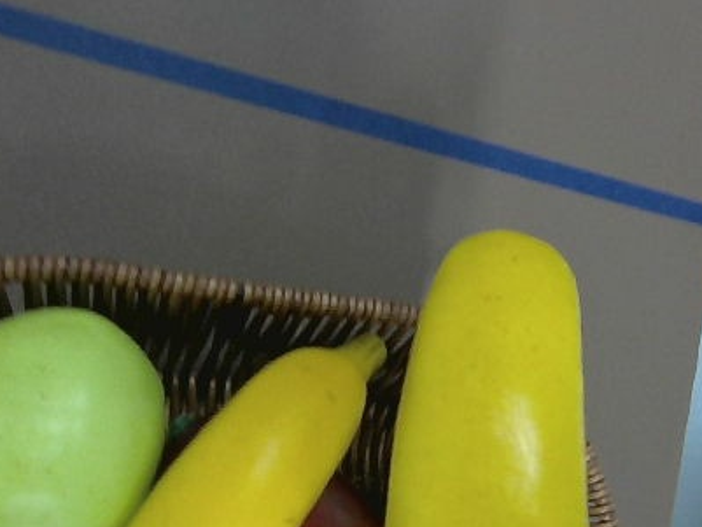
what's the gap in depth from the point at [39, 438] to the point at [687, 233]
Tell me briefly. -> It's 15.6 cm deeper.
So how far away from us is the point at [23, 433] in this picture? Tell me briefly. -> It's 21.0 cm away.
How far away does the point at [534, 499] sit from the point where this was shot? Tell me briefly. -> Roughly 14.0 cm.
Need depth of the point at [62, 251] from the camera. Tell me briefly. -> About 27.9 cm.
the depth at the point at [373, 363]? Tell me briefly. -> Estimated at 26.9 cm.
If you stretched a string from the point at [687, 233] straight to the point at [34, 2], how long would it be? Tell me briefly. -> About 28.5 cm.
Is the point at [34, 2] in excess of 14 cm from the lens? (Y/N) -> Y
